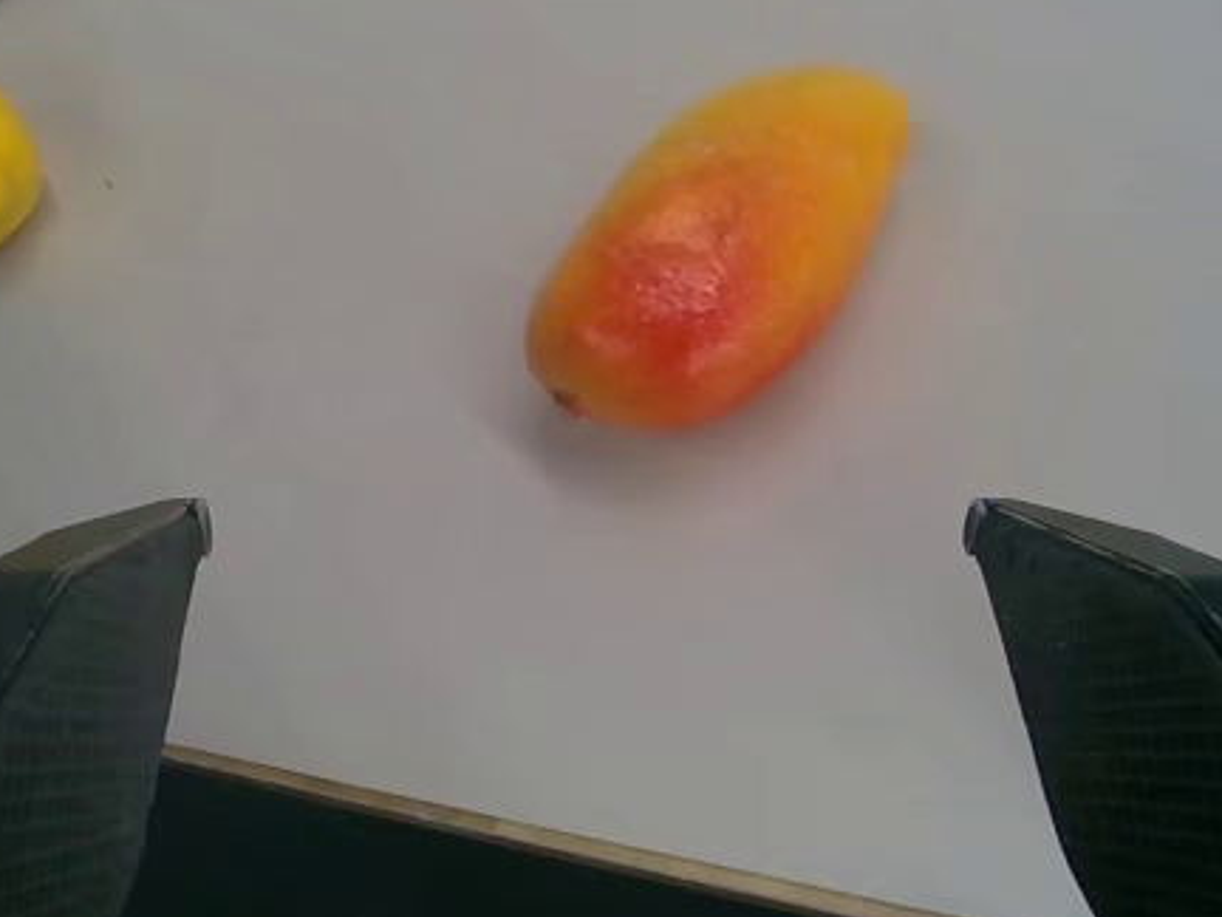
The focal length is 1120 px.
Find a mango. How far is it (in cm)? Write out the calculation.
Pixel: (719, 256)
Opposite edges: (630, 169), (825, 323)
Apparent size = √((825 - 630)² + (323 - 169)²) = 248 px
True size ≈ 5.4 cm
Distance = focal length · true size / apparent size = 1120 · 5.4 / 248 = 24.4 cm
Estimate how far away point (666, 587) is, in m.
0.24
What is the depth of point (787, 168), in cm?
23.4
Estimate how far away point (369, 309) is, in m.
0.29
